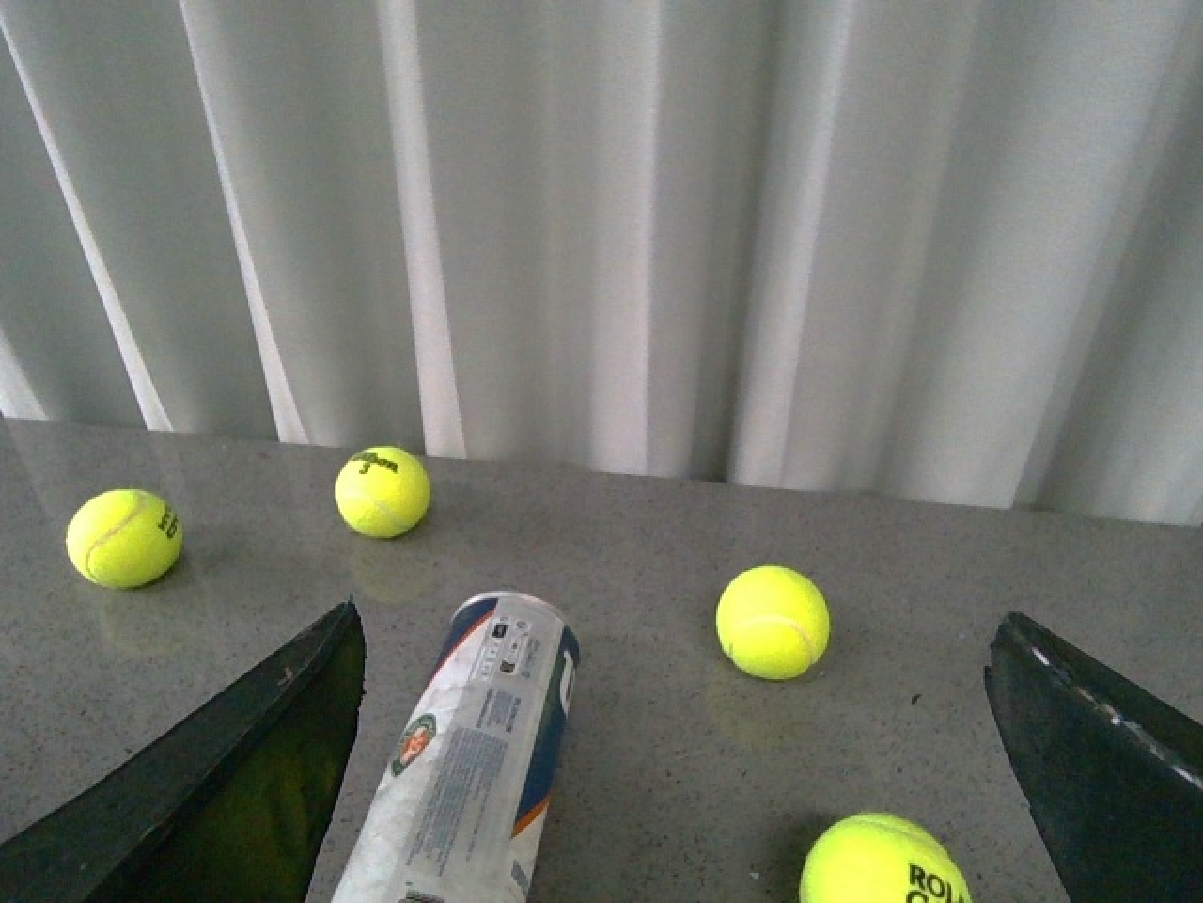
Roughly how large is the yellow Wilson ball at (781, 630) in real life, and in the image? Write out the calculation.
Physical span: about 6.5 cm
Opposite edges: (732, 581), (813, 662)
Apparent span = sqrt((813 - 732)^2 + (662 - 581)^2) = 115 px
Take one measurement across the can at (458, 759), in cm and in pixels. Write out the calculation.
Physical span: about 7.3 cm
Opposite edges: (400, 736), (548, 796)
Apparent span = sqrt((548 - 400)^2 + (796 - 736)^2) = 160 px
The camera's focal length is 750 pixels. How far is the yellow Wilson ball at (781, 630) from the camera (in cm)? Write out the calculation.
Depth = focal length * physical span / apparent span = 750 * 6.5 / 115 = 42.4 cm
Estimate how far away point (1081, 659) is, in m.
0.09
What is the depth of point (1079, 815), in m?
0.08
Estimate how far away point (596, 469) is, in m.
0.70
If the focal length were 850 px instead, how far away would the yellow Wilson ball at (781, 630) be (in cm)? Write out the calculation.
Depth = focal length * physical span / apparent span = 850 * 6.5 / 115 = 48.0 cm
